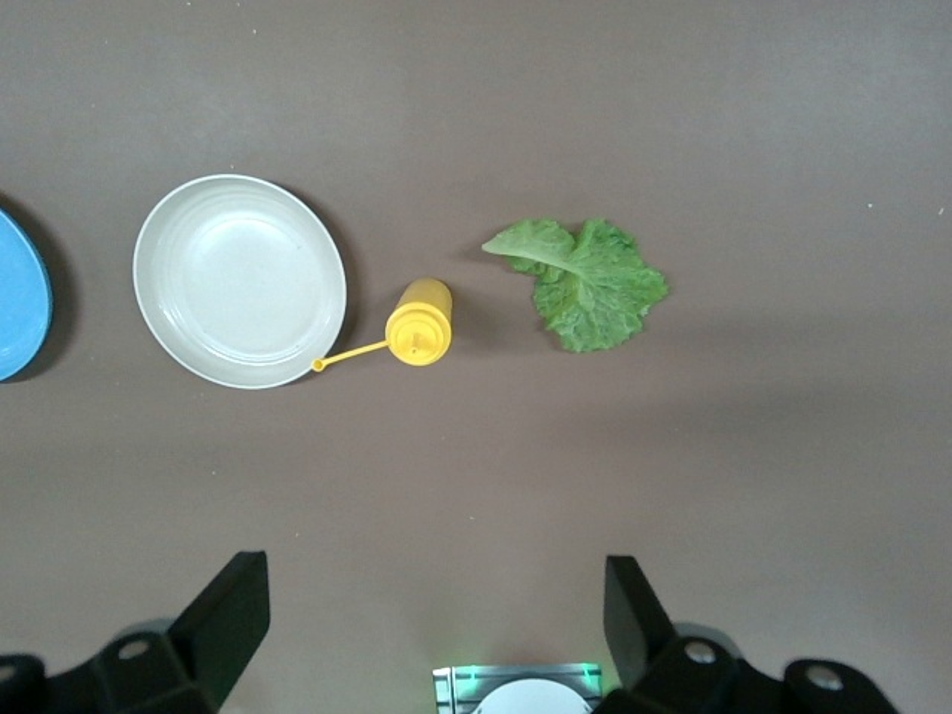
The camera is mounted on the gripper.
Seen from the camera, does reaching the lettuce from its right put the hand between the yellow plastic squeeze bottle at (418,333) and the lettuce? no
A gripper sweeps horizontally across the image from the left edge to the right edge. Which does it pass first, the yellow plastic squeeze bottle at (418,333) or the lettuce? the yellow plastic squeeze bottle
